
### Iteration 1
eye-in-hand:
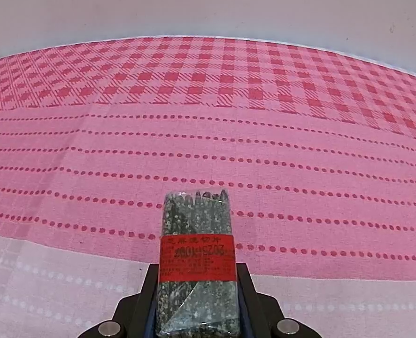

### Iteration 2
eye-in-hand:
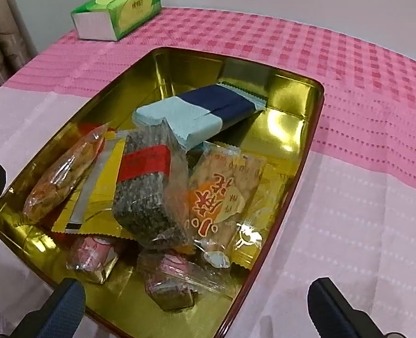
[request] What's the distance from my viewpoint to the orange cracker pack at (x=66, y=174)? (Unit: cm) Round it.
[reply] 19 cm
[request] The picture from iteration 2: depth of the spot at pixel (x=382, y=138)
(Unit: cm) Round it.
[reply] 25 cm
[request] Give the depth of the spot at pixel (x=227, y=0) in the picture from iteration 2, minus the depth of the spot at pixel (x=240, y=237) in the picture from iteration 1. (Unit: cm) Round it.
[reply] 31 cm
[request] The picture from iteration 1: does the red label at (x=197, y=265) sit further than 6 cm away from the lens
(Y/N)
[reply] Y
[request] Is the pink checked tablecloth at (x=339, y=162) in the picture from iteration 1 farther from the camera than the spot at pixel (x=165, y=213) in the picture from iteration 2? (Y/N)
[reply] Y
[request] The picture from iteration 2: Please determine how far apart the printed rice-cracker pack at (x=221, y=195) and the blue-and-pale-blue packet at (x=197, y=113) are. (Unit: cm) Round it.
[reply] 8 cm
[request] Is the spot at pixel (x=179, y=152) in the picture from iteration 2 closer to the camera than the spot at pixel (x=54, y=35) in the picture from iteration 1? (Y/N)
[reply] Y
